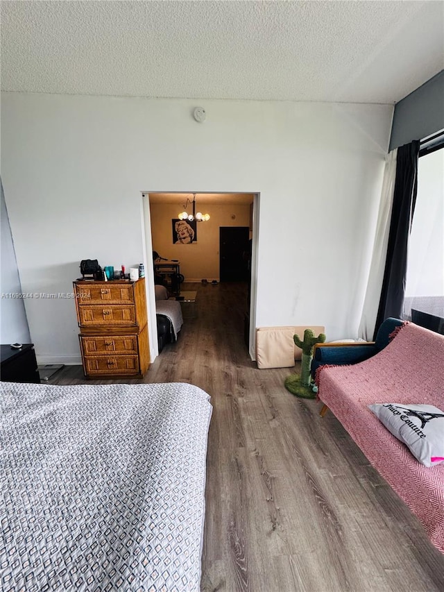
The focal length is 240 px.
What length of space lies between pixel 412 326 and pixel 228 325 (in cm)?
284

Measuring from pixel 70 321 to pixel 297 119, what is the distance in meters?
3.51

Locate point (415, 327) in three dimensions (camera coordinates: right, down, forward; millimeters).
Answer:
(1601, 263, 1970)

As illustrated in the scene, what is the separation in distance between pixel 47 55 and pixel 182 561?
10.7 feet

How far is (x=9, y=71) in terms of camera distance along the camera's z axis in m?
2.10

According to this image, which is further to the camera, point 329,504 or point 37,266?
point 37,266

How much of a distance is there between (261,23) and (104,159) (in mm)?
1857

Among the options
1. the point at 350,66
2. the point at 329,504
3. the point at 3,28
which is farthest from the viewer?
the point at 350,66

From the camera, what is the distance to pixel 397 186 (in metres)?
2.50

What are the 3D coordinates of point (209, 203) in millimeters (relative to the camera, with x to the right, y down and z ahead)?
(-400, -3038, 7855)

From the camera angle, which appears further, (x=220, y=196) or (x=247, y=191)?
(x=220, y=196)

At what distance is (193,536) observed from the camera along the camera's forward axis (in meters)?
0.83

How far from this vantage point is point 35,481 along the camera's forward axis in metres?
0.93

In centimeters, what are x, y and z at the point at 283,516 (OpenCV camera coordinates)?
(35, 124, 135)

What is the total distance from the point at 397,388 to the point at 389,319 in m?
0.72

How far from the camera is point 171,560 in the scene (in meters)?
0.73

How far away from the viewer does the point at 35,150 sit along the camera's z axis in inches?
99.7

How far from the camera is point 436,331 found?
2199 mm

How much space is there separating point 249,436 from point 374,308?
2104 mm

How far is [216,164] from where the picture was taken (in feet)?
8.62

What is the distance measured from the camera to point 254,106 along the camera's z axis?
8.31ft

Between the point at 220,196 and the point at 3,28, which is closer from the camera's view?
the point at 3,28

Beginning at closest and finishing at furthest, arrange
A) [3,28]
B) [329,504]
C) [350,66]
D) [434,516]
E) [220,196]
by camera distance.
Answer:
1. [434,516]
2. [329,504]
3. [3,28]
4. [350,66]
5. [220,196]
